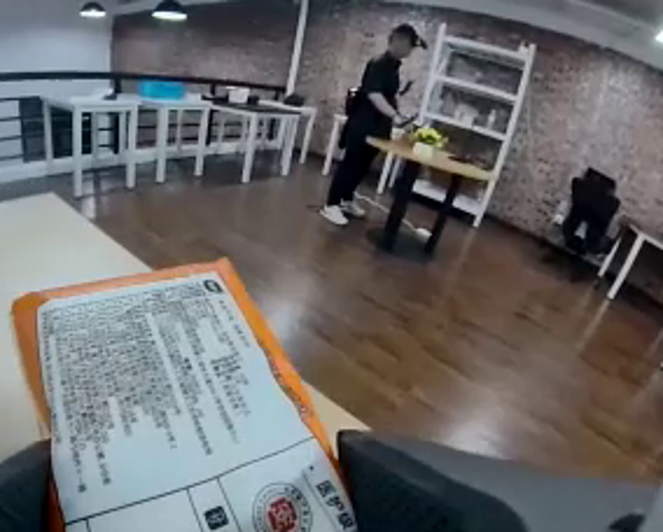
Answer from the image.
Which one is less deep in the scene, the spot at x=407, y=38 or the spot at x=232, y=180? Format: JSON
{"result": "spot at x=407, y=38"}
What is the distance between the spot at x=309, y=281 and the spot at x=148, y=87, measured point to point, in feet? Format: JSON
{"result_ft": 7.6}
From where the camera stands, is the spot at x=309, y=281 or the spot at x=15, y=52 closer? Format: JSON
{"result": "spot at x=309, y=281"}
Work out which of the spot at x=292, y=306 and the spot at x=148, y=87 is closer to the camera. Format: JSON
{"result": "spot at x=292, y=306"}
